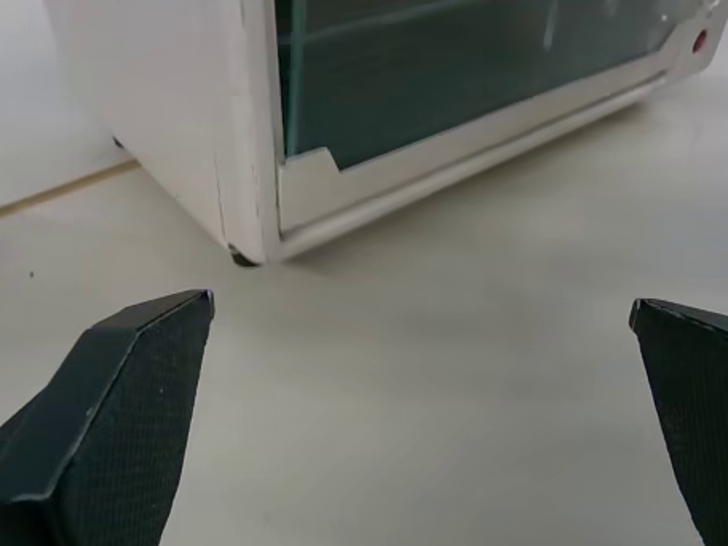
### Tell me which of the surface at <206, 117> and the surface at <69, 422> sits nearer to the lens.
surface at <69, 422>

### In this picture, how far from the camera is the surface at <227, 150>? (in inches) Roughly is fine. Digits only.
8

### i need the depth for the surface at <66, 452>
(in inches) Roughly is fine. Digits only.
2

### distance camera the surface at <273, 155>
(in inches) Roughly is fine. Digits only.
8

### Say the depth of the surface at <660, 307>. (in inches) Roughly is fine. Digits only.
4

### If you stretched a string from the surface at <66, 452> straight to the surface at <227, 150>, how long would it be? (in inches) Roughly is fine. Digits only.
6

